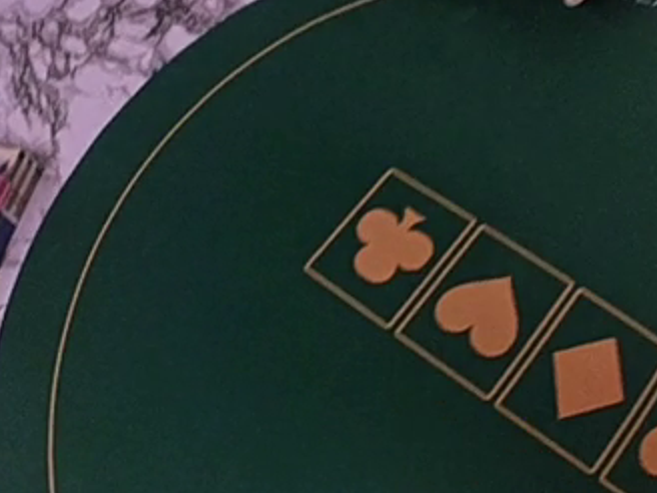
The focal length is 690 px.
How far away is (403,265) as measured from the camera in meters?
0.263

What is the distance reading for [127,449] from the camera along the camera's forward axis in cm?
25.3

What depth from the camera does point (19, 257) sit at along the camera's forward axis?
307mm

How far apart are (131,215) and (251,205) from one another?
0.057m

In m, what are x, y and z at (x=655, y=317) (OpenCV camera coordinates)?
(0.120, 0.025, 0.233)

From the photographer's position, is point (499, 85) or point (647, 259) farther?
point (499, 85)

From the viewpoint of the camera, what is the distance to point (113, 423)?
0.847ft

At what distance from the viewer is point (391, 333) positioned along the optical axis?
0.828 feet

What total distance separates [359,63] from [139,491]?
0.208 m

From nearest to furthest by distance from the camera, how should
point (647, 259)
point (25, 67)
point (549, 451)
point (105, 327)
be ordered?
1. point (549, 451)
2. point (647, 259)
3. point (105, 327)
4. point (25, 67)

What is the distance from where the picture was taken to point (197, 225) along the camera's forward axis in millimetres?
291

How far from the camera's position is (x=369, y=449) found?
235 millimetres

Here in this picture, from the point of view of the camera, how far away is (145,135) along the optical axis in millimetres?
320

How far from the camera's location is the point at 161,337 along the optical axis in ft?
0.888

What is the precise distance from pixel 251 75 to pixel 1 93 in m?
0.157

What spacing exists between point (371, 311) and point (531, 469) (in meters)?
0.083

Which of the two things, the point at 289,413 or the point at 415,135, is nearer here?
the point at 289,413

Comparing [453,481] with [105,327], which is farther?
[105,327]

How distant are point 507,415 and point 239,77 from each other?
199 mm

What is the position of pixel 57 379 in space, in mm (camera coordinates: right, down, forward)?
(-115, 55, 272)

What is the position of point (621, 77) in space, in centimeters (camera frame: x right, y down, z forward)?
(12.9, -7.7, 28.2)

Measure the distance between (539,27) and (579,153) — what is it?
7.3 cm

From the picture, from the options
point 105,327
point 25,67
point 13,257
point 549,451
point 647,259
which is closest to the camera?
point 549,451
